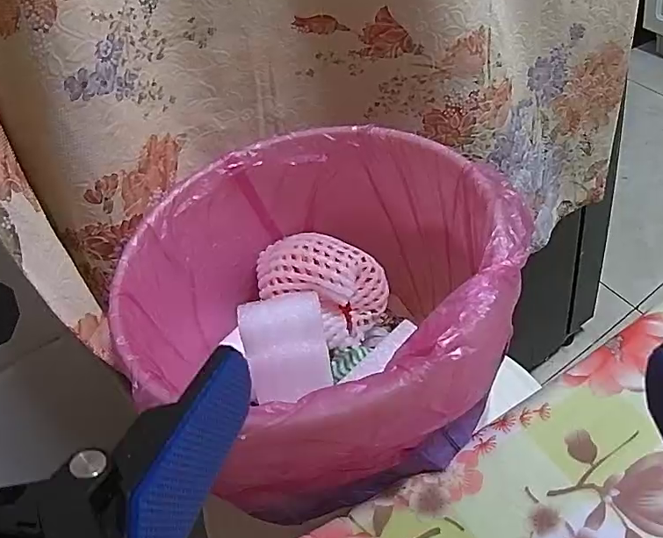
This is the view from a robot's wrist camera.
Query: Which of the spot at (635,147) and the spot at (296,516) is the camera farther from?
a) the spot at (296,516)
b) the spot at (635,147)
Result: b
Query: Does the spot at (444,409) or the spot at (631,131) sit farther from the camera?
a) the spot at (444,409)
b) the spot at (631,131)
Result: b
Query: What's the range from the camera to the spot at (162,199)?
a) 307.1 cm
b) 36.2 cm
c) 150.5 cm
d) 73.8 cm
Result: b
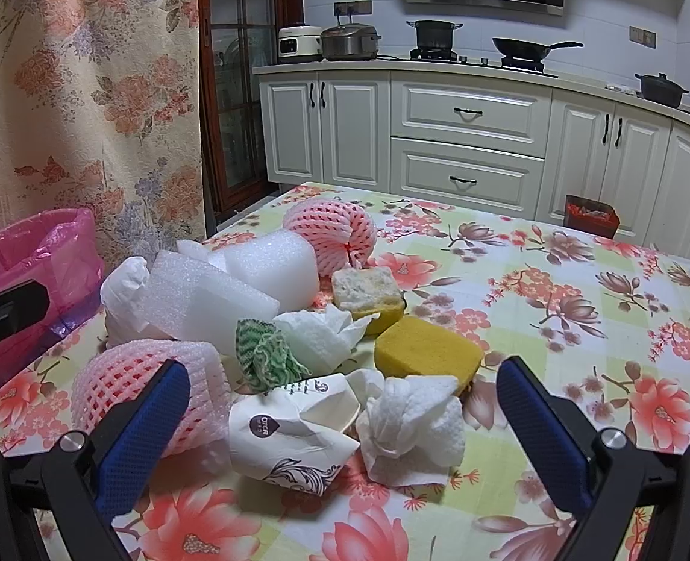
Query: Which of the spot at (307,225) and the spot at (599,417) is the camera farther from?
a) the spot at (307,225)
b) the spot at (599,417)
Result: a
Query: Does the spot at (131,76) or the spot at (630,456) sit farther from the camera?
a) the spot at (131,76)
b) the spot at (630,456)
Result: a
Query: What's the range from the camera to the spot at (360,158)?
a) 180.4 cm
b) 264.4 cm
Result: a
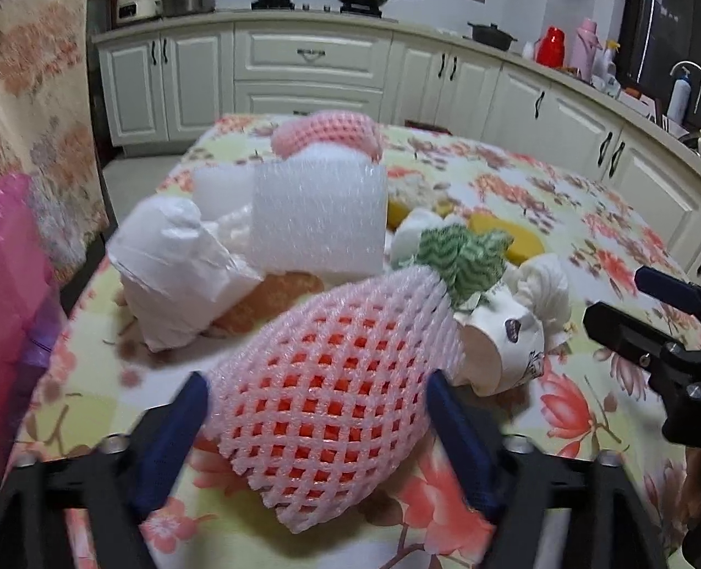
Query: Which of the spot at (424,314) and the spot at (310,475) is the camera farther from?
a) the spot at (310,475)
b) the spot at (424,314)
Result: b
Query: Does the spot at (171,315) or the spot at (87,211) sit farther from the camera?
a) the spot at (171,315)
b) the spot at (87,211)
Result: b
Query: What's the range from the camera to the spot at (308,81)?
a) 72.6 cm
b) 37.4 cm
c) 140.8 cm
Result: c
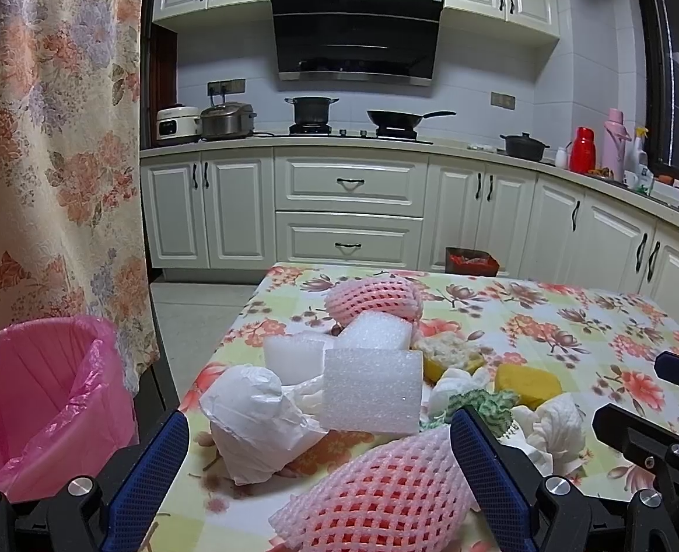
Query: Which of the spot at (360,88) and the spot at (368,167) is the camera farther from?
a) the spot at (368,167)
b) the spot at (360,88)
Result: b
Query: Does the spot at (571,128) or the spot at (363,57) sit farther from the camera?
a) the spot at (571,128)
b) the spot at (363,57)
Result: b
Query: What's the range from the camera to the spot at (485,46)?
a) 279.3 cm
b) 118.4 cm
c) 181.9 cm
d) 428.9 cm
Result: c
